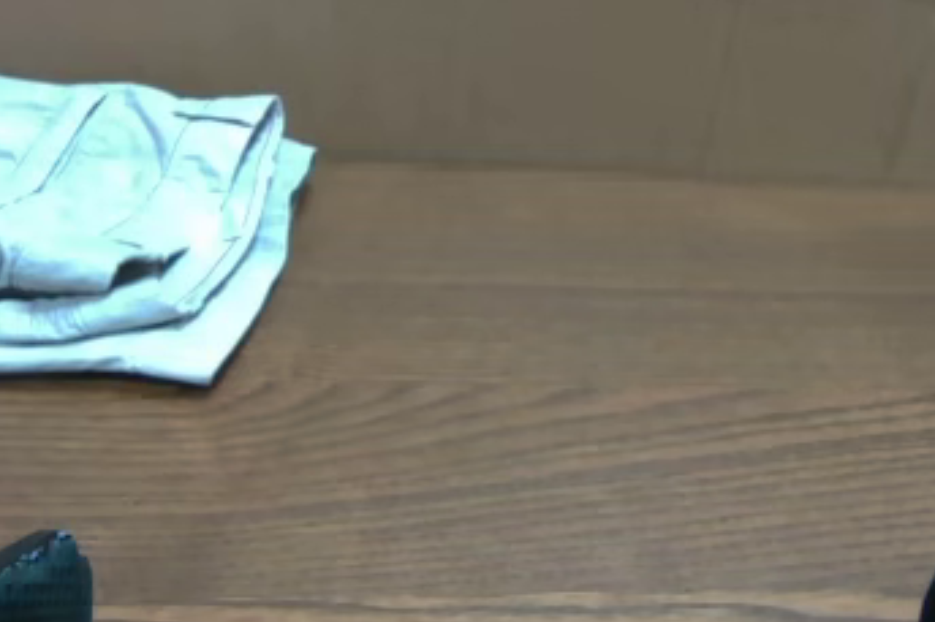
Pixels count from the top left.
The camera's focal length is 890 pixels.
Whether the off-white cloth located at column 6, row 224 is to the gripper's right. (yes/no)
No.
Depth to the off-white cloth, please. Reply in plain English.
It's 16.4 inches away.
